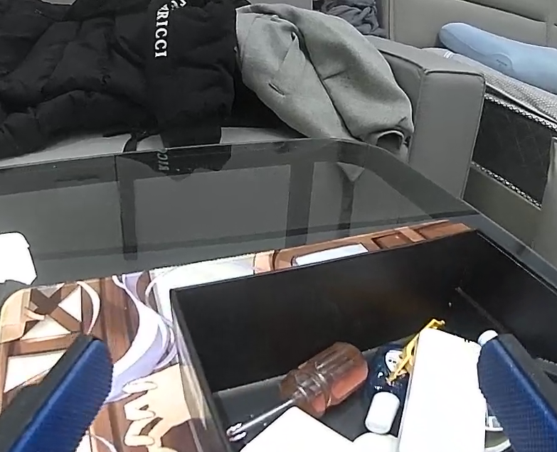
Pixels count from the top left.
**Question:** Along the viewing direction, how far away is point (178,435)?
(1) 19 centimeters
(2) 37 centimeters
(3) 10 centimeters
**Answer:** 1

**Question:** Camera distance of point (213,107)?
(1) 75 centimeters
(2) 136 centimeters
(3) 248 centimeters
(4) 41 centimeters
**Answer:** 1

**Question:** What is the depth value of point (489,224)?
(1) 20 centimeters
(2) 29 centimeters
(3) 40 centimeters
(4) 15 centimeters
**Answer:** 3

**Question:** Point (96,446) or point (1,253), which one's closer?
(1) point (96,446)
(2) point (1,253)
**Answer:** 1

